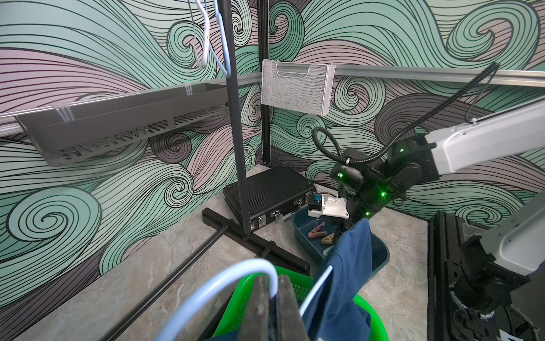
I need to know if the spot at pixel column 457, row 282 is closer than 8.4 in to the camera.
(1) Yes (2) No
2
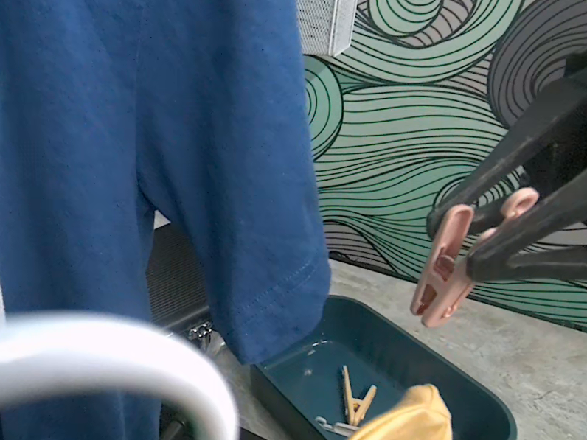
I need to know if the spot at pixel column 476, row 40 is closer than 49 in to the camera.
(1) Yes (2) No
1
